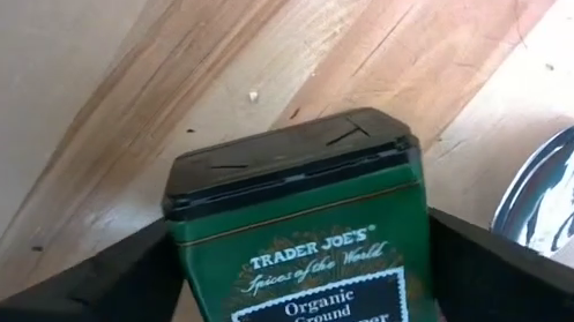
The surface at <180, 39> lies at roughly 0.09 meters from the camera.
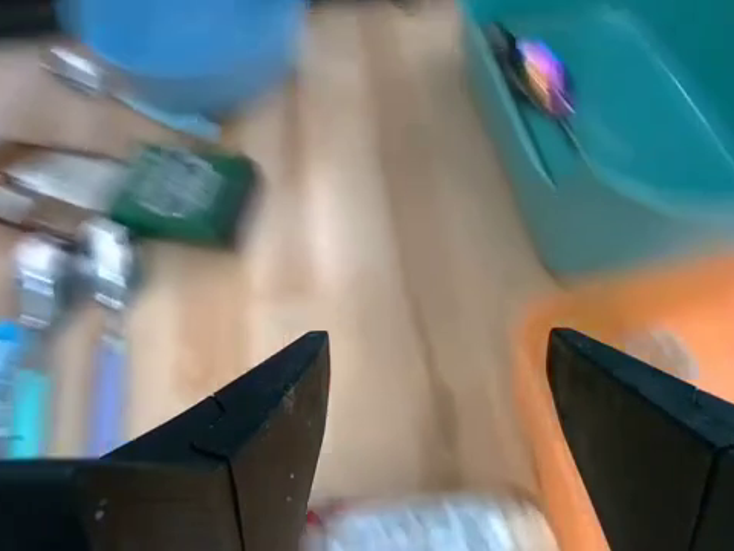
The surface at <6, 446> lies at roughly 0.27 meters from the camera.
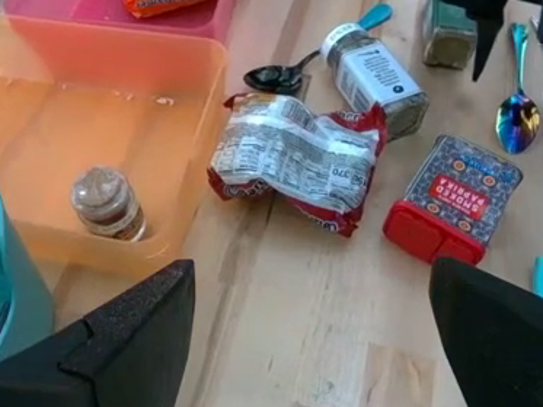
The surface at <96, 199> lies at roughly 0.30 meters from the camera.
